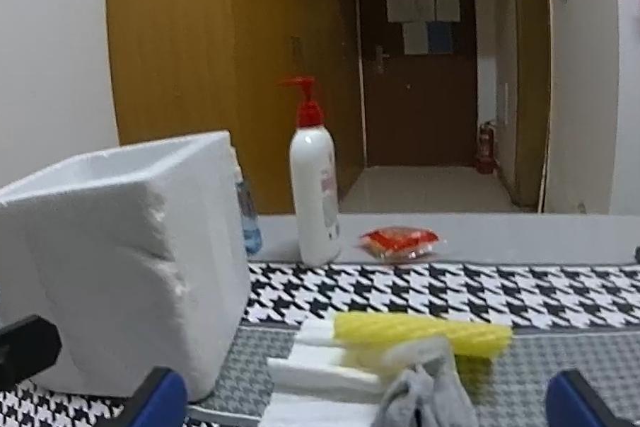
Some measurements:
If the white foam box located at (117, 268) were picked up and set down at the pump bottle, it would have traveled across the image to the right.
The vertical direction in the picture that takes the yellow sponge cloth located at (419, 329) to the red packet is up.
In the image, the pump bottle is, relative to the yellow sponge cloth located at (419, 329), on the left.
